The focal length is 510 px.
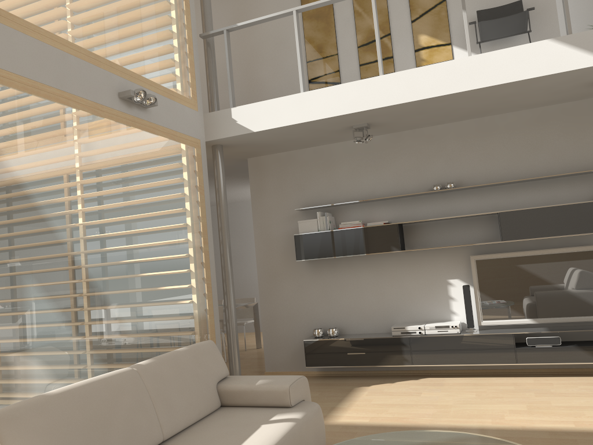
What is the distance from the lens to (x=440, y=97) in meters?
4.65

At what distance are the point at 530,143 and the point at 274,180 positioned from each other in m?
2.90

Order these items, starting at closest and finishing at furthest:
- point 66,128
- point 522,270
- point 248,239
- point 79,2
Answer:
point 66,128, point 79,2, point 522,270, point 248,239

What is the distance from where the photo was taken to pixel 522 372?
5.25 m

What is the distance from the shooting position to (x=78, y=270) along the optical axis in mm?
3602

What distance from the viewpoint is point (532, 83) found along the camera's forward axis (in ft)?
14.7

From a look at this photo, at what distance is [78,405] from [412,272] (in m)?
4.04

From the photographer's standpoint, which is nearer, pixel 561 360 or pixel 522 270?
pixel 561 360

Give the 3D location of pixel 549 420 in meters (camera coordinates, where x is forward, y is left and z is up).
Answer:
(3.81, -1.87, -1.47)

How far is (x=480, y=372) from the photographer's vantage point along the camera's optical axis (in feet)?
17.7

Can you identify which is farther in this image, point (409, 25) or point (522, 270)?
point (409, 25)

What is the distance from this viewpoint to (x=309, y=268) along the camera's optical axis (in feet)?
20.1

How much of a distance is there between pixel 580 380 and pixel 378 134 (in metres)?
3.19

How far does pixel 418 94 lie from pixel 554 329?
2624mm

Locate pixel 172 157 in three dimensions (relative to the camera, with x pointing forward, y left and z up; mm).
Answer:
(4855, 1169, 610)

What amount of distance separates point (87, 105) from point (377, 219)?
3.31 metres

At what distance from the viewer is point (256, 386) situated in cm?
334

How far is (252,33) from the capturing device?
655 cm

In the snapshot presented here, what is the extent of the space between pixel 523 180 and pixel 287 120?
8.03 feet

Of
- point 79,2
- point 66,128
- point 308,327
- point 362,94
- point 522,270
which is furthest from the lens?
point 308,327

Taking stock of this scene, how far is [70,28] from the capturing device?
3.80m

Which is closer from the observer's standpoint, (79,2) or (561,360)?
(79,2)

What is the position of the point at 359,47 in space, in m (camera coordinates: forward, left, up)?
(6.02, -0.74, 2.05)
